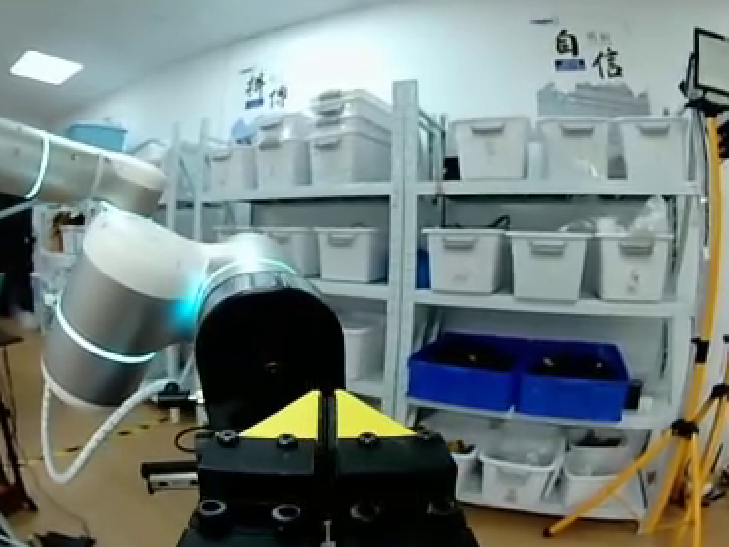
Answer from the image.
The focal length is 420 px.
**What's the camera depth reading for pixel 74,413?
1: 0.84 meters
2: 2.08 meters
3: 0.53 meters
4: 1.32 meters**
2

**For this image, determine the depth of pixel 433,48.
1: 0.58 meters
2: 1.34 meters
3: 2.04 meters
4: 0.88 meters**
3

**How much distance separates the camera from pixel 66,384?
1: 0.28 meters
2: 0.54 meters
3: 1.04 meters**
1

**Pick the nearer of pixel 538,245 and pixel 457,54.
1: pixel 538,245
2: pixel 457,54**
1

**From where the camera stands, is pixel 74,36 or pixel 504,24 closer?
1: pixel 504,24
2: pixel 74,36**
1

**How far is pixel 433,48 located from pixel 457,54?
1: 0.14 meters
2: 0.02 meters
3: 0.03 meters
4: 0.07 meters**
1

